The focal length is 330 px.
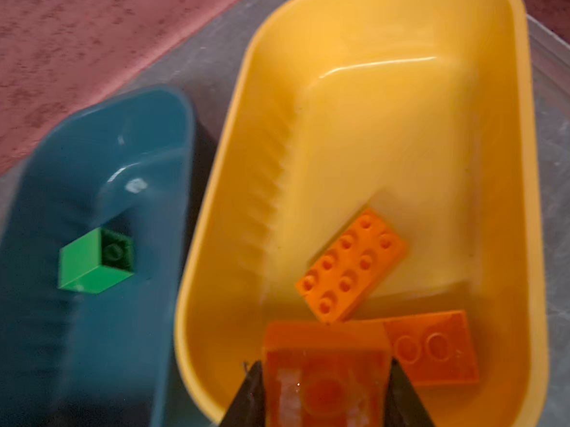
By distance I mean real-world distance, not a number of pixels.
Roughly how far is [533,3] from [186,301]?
34.9 cm

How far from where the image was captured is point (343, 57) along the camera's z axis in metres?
0.247

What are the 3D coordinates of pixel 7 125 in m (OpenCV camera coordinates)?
(-0.325, -0.099, 0.416)

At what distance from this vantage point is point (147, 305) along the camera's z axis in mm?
267

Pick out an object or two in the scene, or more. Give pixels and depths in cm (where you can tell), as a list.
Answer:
- yellow container (533, 214): 12.0 cm
- orange lego (325, 415)

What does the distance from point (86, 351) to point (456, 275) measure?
0.904 ft

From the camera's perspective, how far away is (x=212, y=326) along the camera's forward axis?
0.185m

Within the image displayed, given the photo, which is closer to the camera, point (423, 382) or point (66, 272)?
point (423, 382)

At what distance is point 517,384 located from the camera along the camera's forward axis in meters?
0.117

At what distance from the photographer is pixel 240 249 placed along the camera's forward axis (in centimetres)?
21.1

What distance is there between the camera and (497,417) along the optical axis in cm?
12.1

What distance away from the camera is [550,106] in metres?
0.188

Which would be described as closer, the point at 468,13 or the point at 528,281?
the point at 528,281

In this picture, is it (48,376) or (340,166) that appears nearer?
(340,166)

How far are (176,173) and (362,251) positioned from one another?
0.186 m

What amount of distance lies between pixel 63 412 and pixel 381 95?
0.320m

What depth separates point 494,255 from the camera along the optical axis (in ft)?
0.544

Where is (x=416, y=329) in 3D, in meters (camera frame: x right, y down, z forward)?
(0.071, 0.058, 0.172)
